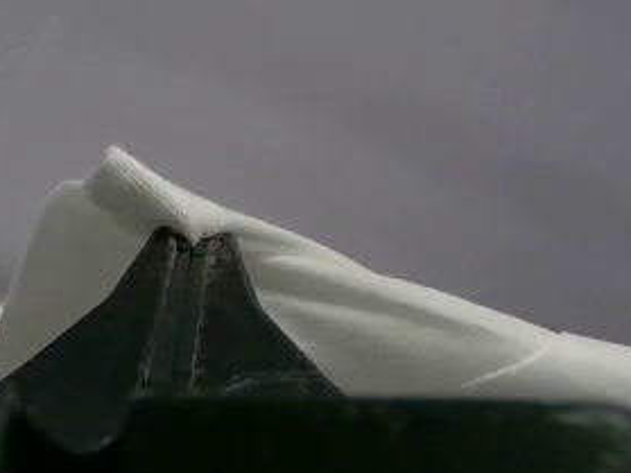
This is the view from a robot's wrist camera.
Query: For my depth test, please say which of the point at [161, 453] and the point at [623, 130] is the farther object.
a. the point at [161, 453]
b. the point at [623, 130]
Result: b.
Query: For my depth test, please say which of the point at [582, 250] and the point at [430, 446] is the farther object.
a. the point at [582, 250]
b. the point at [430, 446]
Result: a.
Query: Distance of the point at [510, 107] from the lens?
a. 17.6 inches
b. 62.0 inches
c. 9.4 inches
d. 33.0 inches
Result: d.
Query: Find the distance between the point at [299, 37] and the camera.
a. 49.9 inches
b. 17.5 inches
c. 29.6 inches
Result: c.
